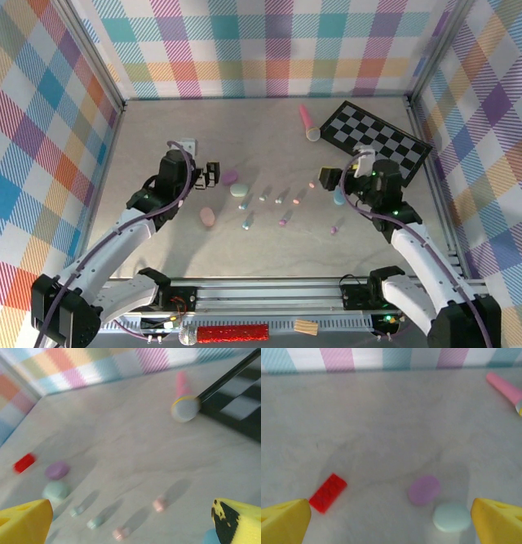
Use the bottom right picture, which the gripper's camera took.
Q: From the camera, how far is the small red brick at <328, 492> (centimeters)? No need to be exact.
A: 27 cm.
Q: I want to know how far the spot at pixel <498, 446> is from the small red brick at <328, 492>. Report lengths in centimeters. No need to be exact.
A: 37 cm.
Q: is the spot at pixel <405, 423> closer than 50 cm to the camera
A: Yes.
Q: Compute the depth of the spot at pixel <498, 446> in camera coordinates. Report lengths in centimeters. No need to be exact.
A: 35 cm.
